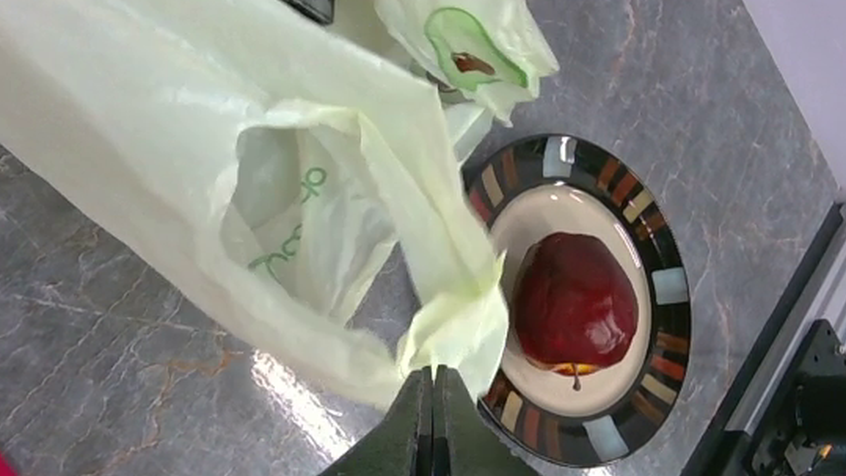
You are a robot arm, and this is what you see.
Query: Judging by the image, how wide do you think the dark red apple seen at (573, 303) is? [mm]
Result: 72 mm
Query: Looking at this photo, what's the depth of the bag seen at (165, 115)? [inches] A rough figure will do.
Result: 7 in
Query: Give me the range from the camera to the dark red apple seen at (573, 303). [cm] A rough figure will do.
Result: 34 cm
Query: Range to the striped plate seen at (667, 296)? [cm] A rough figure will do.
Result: 46 cm
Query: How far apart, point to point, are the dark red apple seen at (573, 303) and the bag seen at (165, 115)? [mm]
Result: 238 mm
